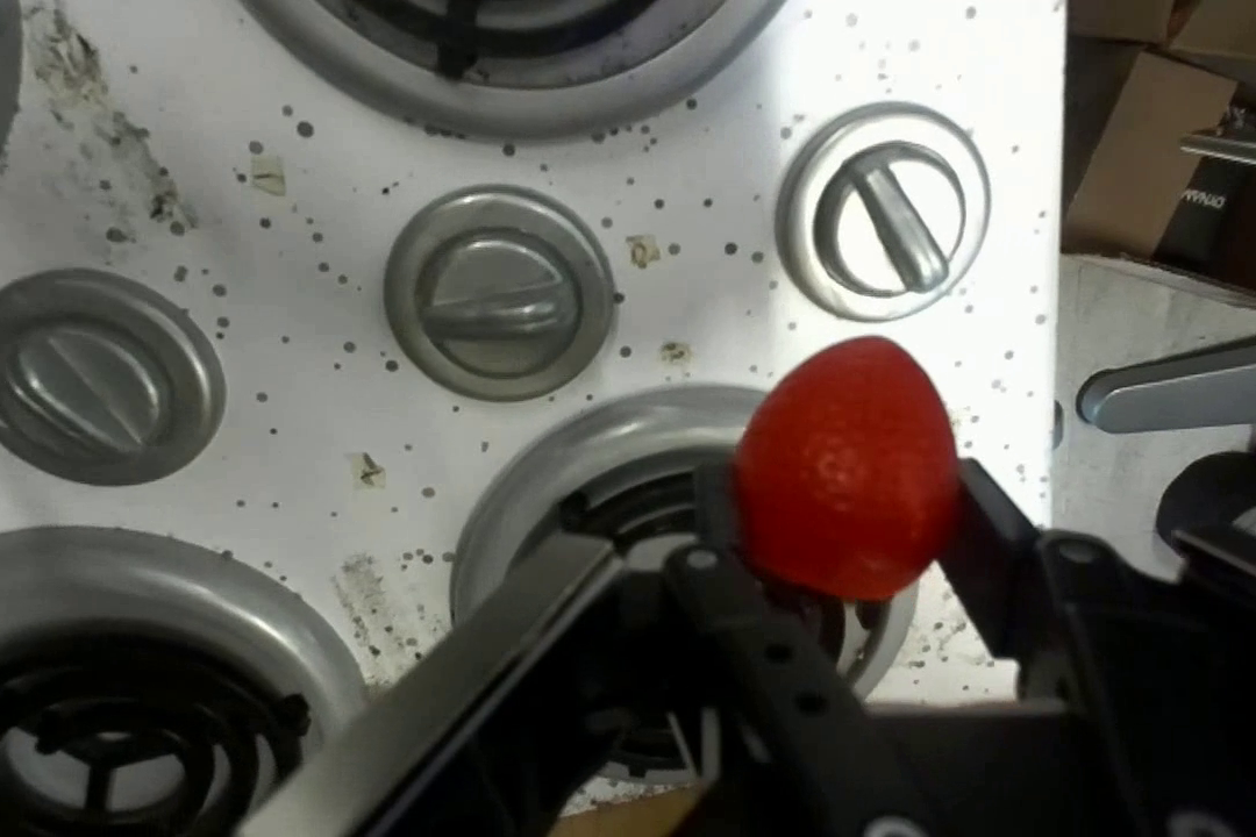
Prompt: Does a 0.02 meters opening suffice to grasp the dimpled red toy fruit located at (x=847, y=449) across its width?
Response: Nope.

Prompt: what depth is the dimpled red toy fruit located at (x=847, y=449) at
Response: 0.151 meters.

